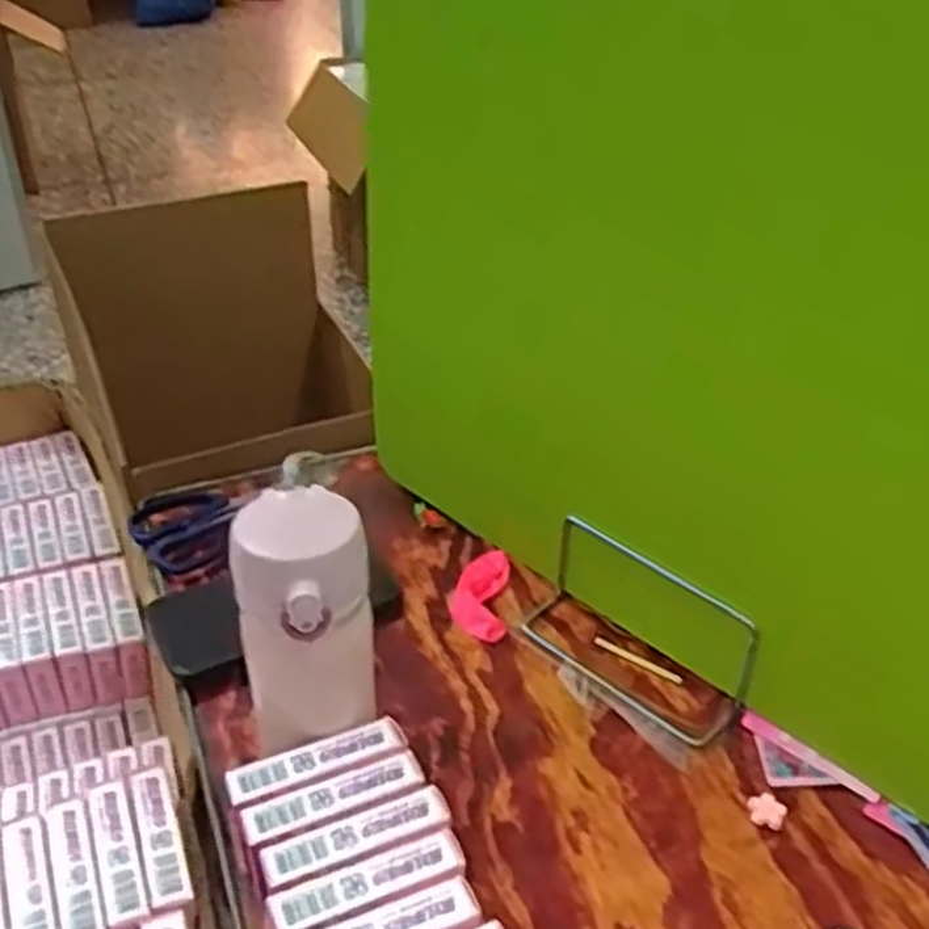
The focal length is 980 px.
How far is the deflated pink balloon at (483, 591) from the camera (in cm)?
70.9
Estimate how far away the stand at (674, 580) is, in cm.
63.8
